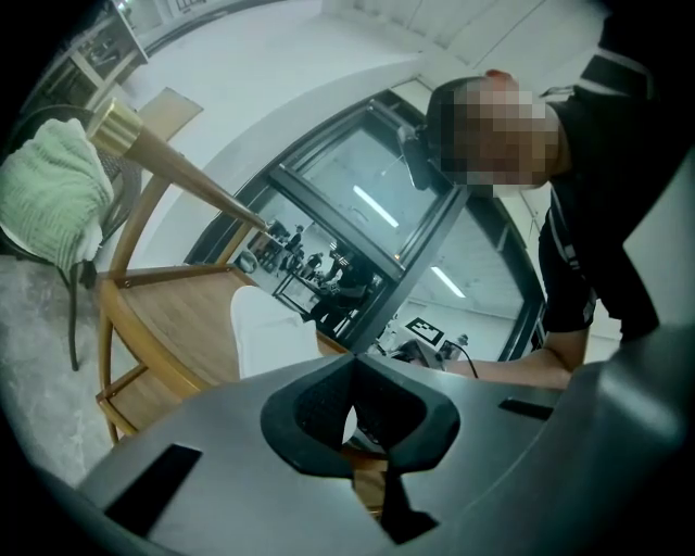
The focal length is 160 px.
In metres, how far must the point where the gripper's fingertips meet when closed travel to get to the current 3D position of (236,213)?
0.27

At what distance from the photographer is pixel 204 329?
6.00 inches

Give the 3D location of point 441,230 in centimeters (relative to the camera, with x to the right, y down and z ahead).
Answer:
(52.7, -26.2, 85.7)

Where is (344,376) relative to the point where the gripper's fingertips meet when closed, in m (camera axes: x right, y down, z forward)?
(-0.011, 0.008, -0.019)

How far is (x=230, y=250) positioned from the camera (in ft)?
0.97

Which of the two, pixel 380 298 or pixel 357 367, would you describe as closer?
pixel 357 367

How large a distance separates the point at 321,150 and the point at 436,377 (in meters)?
1.13

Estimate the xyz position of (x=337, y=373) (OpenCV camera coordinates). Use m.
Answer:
(-0.007, 0.055, 0.085)

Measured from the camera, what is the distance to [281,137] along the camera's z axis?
58.0 centimetres

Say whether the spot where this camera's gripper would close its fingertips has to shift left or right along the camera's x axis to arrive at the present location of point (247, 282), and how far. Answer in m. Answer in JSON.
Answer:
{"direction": "left", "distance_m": 0.239}

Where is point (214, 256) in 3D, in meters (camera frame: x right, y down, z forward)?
(-0.752, -0.107, 0.759)

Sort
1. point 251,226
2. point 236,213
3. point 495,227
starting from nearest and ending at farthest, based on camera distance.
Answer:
point 236,213
point 251,226
point 495,227

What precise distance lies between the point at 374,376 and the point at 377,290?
843mm

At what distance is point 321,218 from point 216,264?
56.9 cm

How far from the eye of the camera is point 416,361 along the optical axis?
19.3cm

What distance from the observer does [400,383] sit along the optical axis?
6.8 cm

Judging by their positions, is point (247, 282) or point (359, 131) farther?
point (359, 131)

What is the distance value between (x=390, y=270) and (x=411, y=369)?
0.76 meters

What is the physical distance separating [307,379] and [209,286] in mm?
256

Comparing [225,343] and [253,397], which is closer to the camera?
[253,397]

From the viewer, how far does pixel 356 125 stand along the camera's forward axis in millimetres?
881

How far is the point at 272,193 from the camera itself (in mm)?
862

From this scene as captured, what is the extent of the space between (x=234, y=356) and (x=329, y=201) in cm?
74.8

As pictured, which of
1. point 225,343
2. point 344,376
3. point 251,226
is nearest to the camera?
point 344,376

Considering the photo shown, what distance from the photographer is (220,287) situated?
24.4 centimetres

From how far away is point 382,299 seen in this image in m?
0.83

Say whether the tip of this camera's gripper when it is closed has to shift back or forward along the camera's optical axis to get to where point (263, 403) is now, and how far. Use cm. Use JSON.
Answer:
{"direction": "back", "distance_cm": 5.9}
